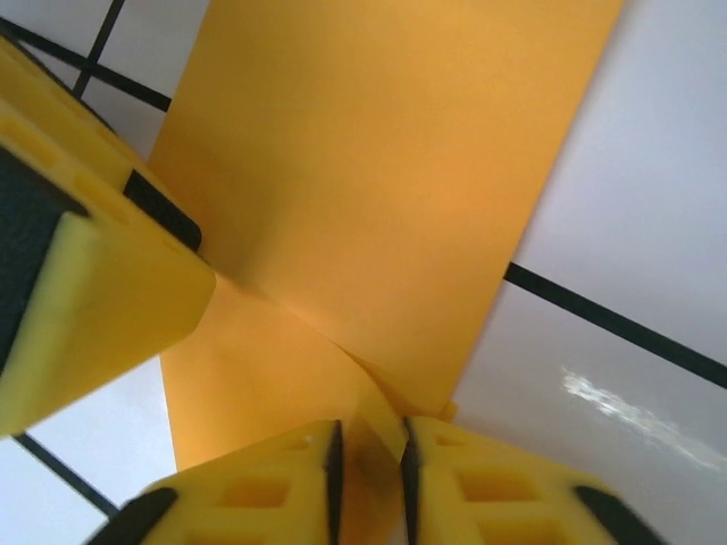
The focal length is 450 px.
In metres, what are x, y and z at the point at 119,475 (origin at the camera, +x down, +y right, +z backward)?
(0.051, -0.063, -0.115)

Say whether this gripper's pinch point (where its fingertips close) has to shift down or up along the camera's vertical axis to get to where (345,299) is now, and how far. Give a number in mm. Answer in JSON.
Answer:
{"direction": "up", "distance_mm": 29}

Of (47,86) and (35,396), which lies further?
(47,86)

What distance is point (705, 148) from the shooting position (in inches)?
3.40

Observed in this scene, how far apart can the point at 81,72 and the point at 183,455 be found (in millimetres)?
110

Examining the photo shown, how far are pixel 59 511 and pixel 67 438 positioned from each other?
0.063ft

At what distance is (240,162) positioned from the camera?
112mm

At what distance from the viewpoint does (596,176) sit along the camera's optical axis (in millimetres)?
91

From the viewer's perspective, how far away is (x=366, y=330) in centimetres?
10.1

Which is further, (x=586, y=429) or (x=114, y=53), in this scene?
(x=114, y=53)

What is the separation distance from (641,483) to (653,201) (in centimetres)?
5.5

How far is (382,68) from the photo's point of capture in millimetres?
104

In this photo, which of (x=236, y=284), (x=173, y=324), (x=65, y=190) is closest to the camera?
(x=65, y=190)

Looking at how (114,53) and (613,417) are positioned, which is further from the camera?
(114,53)

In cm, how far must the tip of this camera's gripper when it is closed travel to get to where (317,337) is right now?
2.6

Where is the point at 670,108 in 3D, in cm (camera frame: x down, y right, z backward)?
(-3.4, 6.1, -8.8)

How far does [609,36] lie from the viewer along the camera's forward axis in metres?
0.092

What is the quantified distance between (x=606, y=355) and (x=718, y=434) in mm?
24

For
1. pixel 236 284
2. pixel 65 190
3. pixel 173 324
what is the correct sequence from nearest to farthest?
pixel 65 190, pixel 173 324, pixel 236 284

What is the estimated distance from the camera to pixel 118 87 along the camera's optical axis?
12.3 centimetres

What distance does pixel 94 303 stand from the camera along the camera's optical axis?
62 mm

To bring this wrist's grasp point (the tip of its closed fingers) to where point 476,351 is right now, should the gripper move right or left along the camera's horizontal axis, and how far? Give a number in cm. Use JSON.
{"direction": "right", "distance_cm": 2.2}

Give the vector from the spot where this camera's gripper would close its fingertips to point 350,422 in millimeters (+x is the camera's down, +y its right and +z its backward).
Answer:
(-2, -5, -7)

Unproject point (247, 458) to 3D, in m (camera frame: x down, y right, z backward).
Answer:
(0.030, -0.019, -0.073)

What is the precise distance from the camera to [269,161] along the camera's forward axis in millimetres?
110

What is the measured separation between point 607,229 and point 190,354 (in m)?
0.099

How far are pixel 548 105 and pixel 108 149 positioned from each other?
9.4 centimetres
